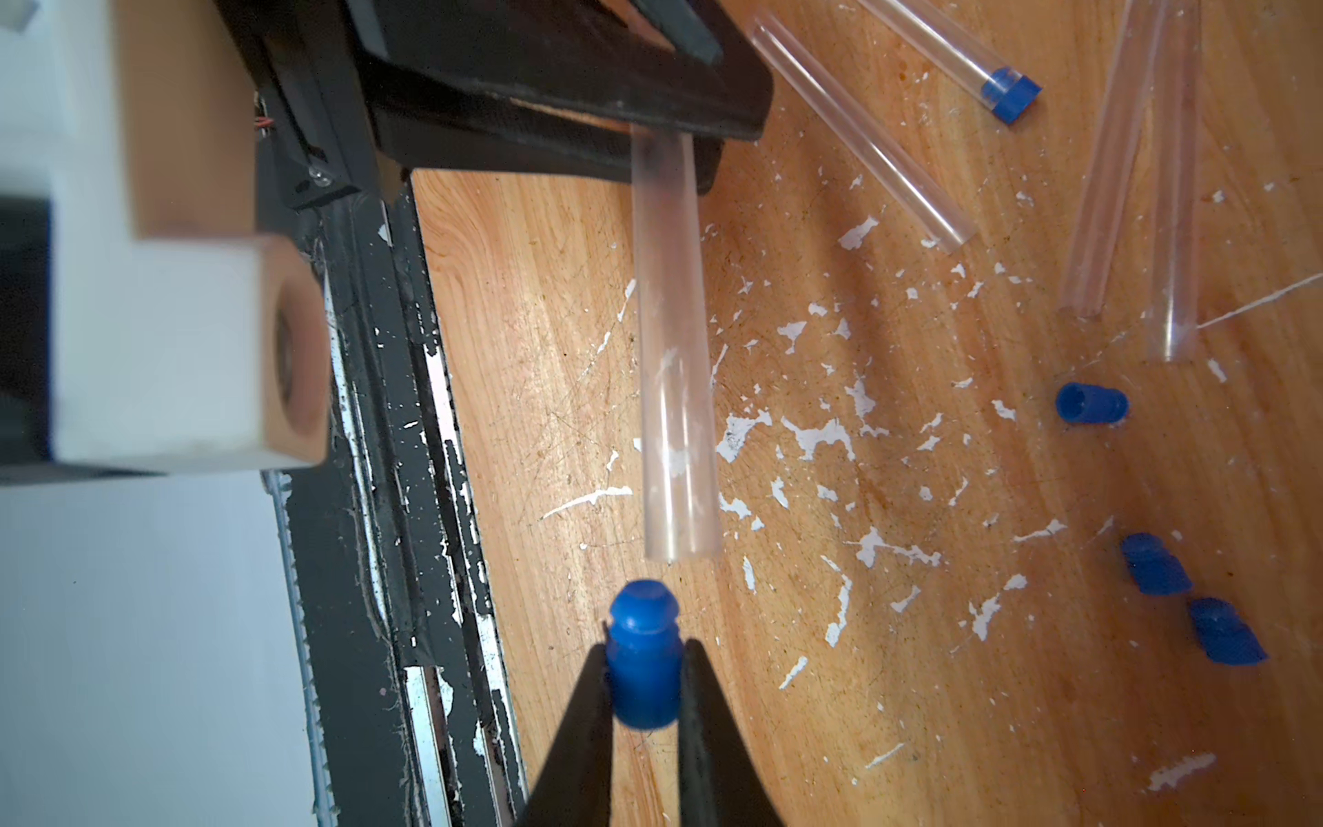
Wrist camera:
To fit around the blue stopper located at (645,650), the fingers should spread 0.6 inches.
The distance from the camera to the blue stopper located at (645,650) comes out to 3.4 inches.
